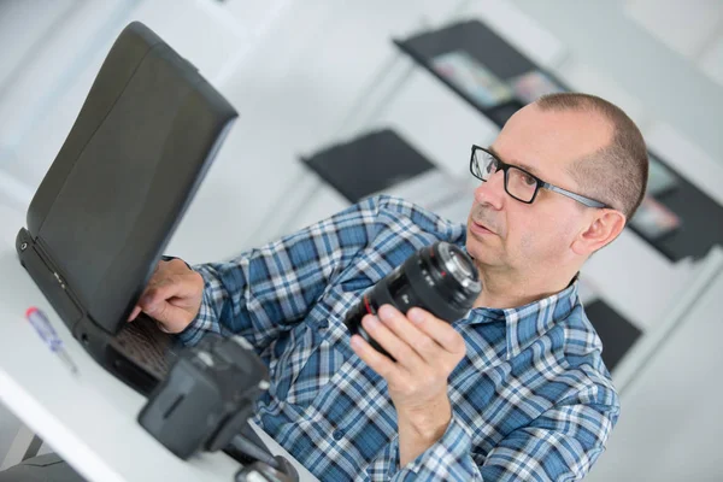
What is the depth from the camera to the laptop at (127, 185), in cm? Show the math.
Opposite edges: (167, 44), (84, 350)
Real size parallel to the image plane: about 30.8 cm
Size in the image = sqrt((167 - 84)^2 + (350 - 44)^2) = 317 px
Focal length: about 1840 px
Depth = focal length * real size / size in the image = 1840 * 30.8 / 317 = 178.8 cm
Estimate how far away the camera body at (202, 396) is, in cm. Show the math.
Opposite edges: (244, 340), (170, 451)
Real size parallel to the image plane: about 12.5 cm
Size in the image = sqrt((244 - 170)^2 + (451 - 340)^2) = 133 px
Depth = focal length * real size / size in the image = 1840 * 12.5 / 133 = 172.9 cm
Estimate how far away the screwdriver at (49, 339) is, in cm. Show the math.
Opposite edges: (29, 307), (77, 374)
Real size parallel to the image plane: about 8.0 cm
Size in the image = sqrt((77 - 29)^2 + (374 - 307)^2) = 82 px
Depth = focal length * real size / size in the image = 1840 * 8.0 / 82 = 179.5 cm
